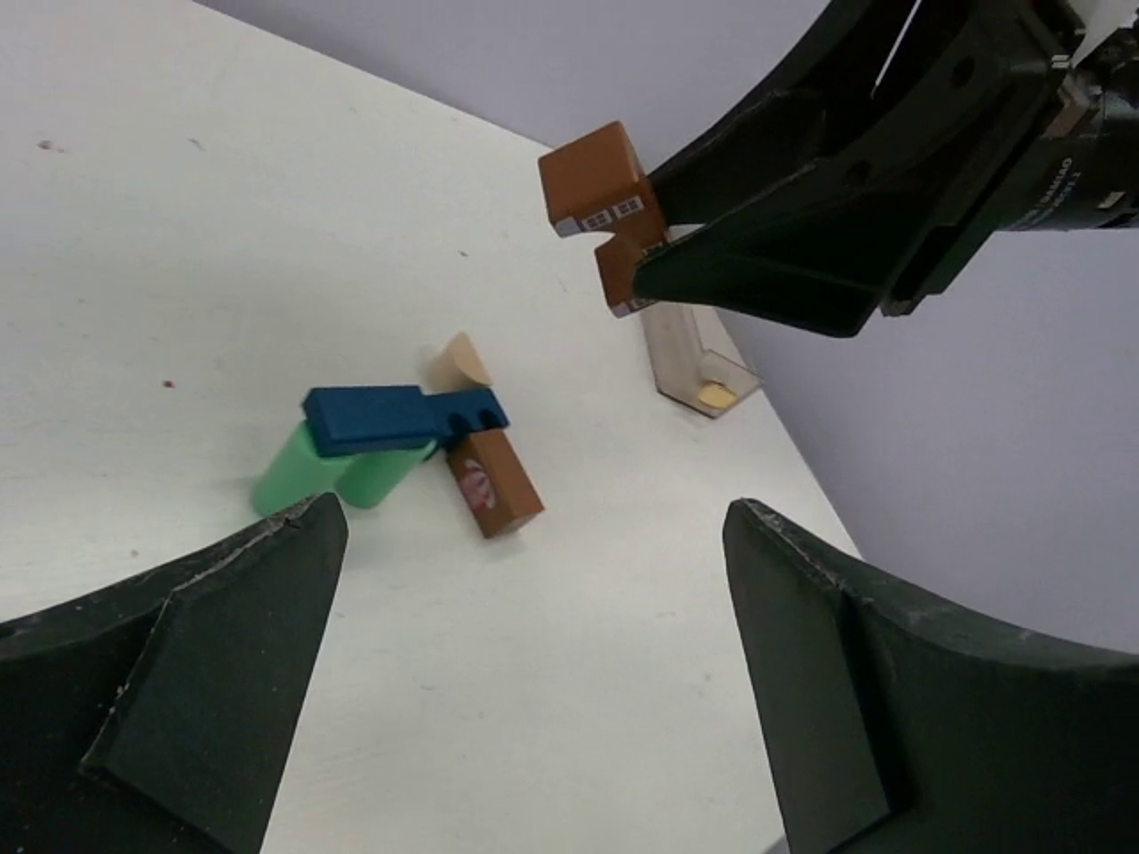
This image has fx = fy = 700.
Would nudging the camera rightward bring the blue block located at 362,418 closer to the middle of the view?
A. yes
B. no
Answer: B
After a horizontal flip (left swapped with right), which half of the image would the blue block located at 362,418 be in, right or left?
A. right
B. left
Answer: A
